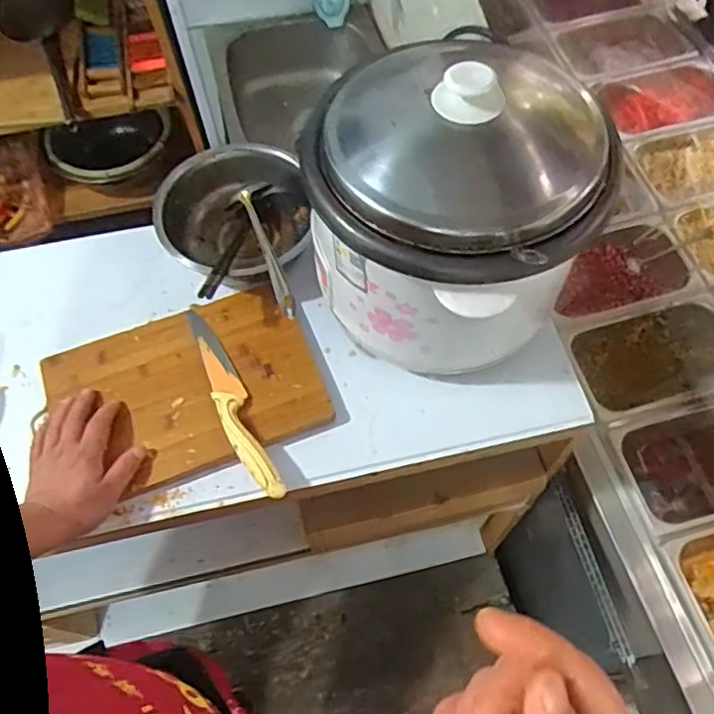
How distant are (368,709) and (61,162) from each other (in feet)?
4.634

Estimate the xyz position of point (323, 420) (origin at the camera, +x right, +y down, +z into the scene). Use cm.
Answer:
(-3.7, 7.1, 72.9)

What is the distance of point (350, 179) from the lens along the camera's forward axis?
1.967ft

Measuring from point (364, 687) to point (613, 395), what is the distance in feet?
2.607

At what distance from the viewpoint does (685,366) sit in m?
1.003

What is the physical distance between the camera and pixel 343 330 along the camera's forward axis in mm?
806

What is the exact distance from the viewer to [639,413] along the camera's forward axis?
947 mm

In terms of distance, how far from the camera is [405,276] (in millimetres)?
578

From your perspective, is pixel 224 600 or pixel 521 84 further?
pixel 224 600

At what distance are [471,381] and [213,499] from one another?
31.9cm

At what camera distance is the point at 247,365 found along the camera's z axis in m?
0.756

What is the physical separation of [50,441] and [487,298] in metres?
0.470

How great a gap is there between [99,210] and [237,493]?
1167mm

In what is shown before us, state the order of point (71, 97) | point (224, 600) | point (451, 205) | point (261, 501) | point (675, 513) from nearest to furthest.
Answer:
point (451, 205)
point (261, 501)
point (675, 513)
point (224, 600)
point (71, 97)

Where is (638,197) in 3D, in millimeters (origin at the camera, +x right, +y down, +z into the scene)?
(489, -277, 1140)

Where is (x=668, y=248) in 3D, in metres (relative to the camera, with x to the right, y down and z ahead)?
(0.517, -0.180, 1.086)

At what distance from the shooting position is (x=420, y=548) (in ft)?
4.140

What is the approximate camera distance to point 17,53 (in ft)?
4.586

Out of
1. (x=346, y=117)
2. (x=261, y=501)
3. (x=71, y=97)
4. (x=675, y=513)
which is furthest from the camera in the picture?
(x=71, y=97)

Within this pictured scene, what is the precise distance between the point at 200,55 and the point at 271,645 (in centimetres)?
121.1

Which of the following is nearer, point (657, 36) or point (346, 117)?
point (346, 117)

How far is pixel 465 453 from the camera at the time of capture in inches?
28.88

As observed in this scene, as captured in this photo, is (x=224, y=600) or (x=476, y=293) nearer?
(x=476, y=293)
